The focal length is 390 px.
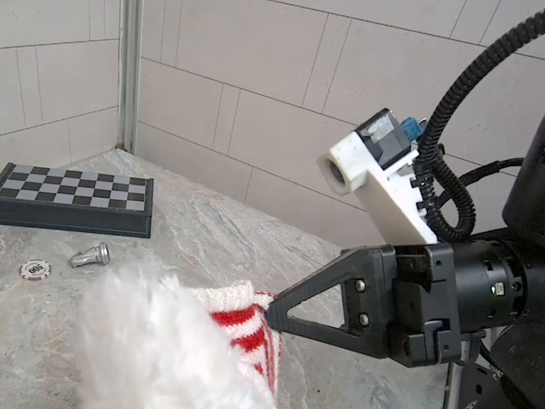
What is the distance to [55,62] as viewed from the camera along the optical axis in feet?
2.246

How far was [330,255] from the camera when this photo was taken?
0.688m

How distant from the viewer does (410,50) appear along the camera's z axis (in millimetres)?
677

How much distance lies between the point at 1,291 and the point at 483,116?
700mm

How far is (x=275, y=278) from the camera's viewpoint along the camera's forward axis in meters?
0.591

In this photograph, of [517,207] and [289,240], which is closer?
[517,207]

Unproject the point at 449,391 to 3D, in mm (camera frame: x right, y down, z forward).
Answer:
(204, 210, 486)

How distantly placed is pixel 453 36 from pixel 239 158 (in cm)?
37.6

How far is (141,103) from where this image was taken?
2.879 ft

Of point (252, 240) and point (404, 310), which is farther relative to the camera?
point (252, 240)

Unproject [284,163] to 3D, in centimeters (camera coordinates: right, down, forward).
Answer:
(1.3, -6.6, 79.5)

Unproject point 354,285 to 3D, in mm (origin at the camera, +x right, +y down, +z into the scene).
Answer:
(51, 53, 272)

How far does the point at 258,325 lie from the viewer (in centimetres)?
23.2

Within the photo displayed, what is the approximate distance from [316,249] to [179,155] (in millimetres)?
380

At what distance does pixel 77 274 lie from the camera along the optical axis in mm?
480

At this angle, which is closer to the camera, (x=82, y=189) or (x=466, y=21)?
(x=82, y=189)

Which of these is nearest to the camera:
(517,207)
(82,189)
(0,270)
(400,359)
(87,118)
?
(400,359)

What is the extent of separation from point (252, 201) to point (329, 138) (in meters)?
0.192

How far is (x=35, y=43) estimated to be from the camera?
0.638m

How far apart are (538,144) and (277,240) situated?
45.3cm

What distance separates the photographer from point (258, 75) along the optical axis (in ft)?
2.516

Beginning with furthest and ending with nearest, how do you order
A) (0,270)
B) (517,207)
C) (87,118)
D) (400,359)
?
(87,118), (0,270), (517,207), (400,359)

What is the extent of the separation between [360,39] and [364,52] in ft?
0.060
